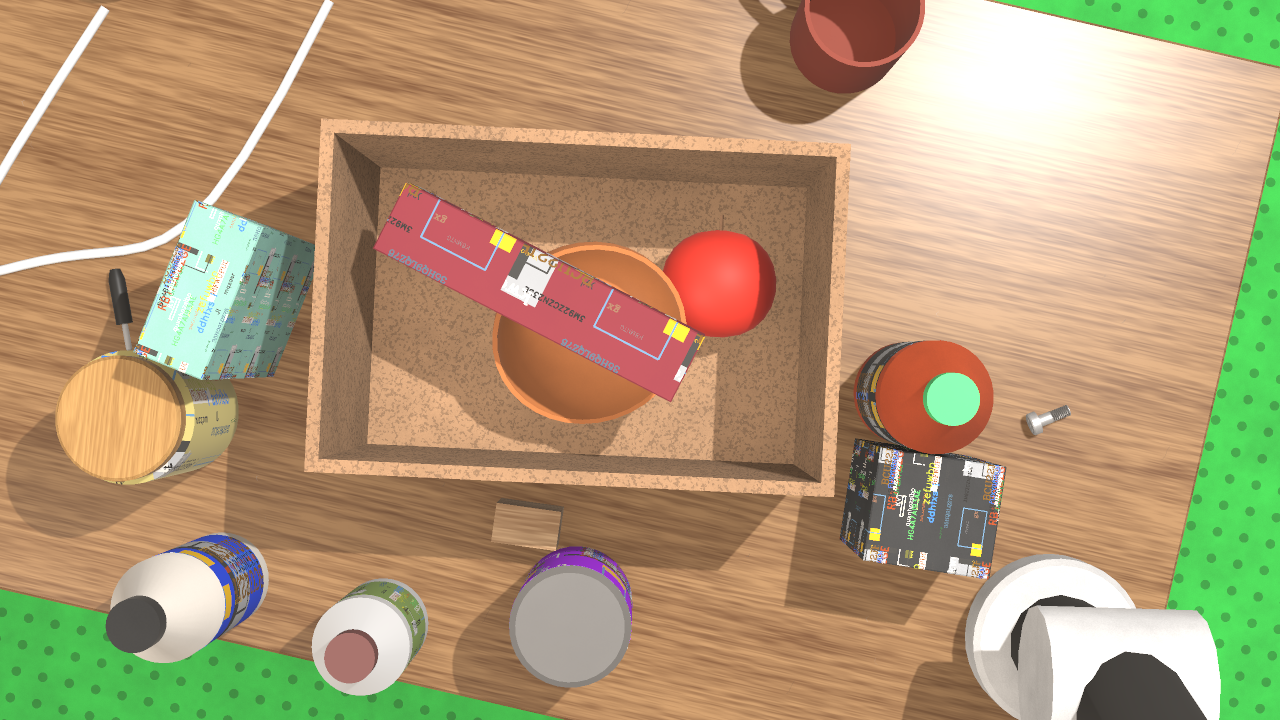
Operator: What's the depth to the box @ 922,509? I need it in cm. Roughly is fine.
Robot: Somewhere near 98 cm.
Operator: Check whether the width of the box @ 922,509 is under 3.4 cm.
Robot: no
Operator: narrower than 3.9 cm, the jar?
Robot: no
